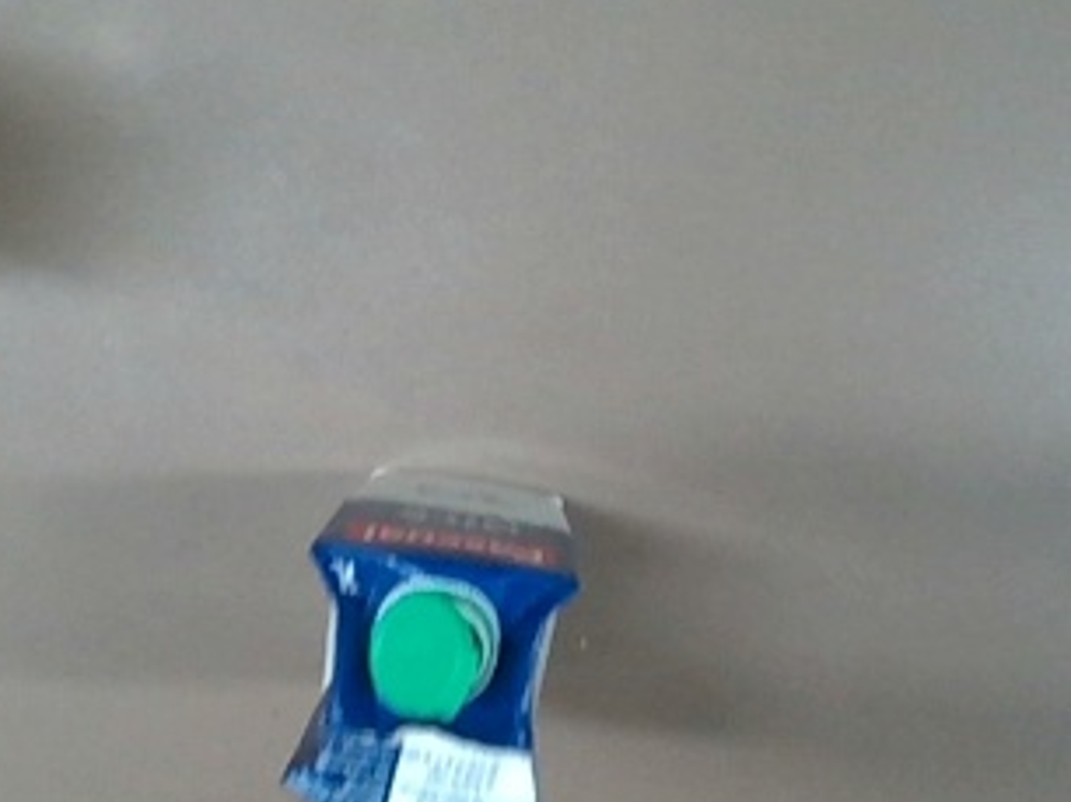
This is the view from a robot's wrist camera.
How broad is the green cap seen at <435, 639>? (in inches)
About 1.3 in.
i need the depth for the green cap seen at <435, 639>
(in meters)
About 0.344 m.
